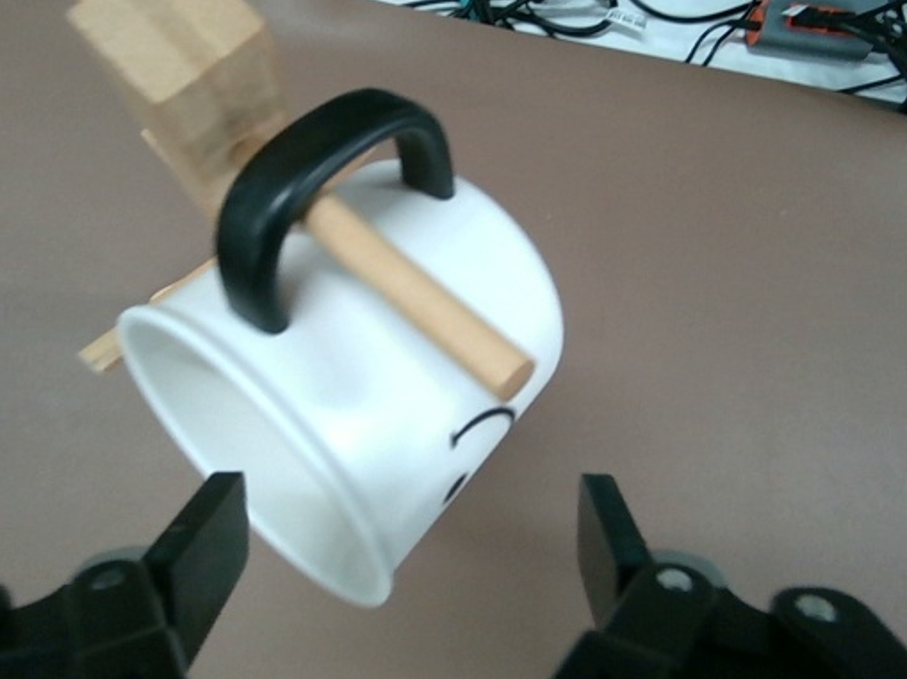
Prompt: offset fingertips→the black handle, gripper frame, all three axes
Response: It needs 2.2 cm to the left, 8.2 cm up and 2.3 cm back.

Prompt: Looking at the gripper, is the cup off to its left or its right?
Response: Left, that's it.

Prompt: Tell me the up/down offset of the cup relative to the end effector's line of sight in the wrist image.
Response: Shift 2.8 cm up to line up.

